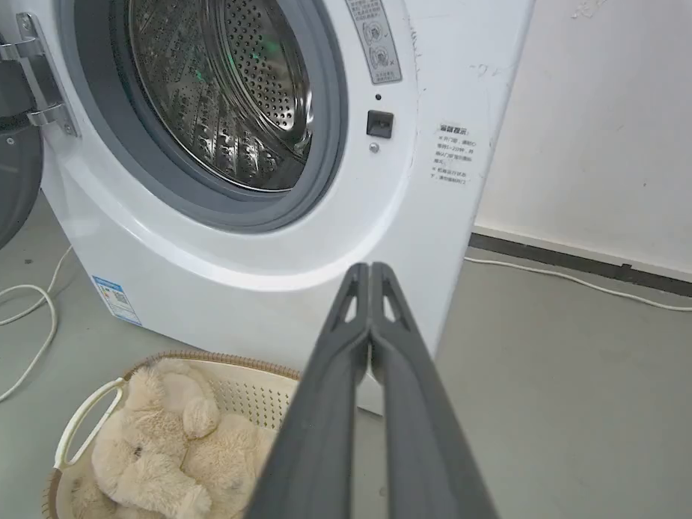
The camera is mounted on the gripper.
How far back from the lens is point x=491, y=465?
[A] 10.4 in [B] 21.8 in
B
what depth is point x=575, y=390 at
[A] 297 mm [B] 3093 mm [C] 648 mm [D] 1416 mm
C
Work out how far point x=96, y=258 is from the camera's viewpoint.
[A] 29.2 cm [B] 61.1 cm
B
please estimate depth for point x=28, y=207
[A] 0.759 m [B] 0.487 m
B
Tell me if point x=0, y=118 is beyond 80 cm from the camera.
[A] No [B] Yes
A
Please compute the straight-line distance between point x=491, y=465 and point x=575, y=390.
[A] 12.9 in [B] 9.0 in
B
